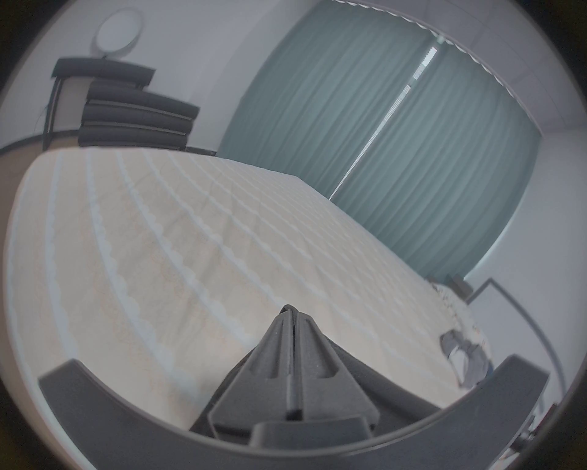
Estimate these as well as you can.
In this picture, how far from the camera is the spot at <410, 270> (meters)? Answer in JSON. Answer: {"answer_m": 0.997}
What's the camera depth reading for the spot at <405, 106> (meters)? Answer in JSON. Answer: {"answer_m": 1.011}
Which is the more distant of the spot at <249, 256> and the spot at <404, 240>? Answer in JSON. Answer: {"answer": "spot at <404, 240>"}
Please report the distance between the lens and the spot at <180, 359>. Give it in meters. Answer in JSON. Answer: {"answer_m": 0.099}
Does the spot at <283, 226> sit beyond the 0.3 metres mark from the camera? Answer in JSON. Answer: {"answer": true}
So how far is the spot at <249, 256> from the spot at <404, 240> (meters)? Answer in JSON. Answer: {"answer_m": 1.589}
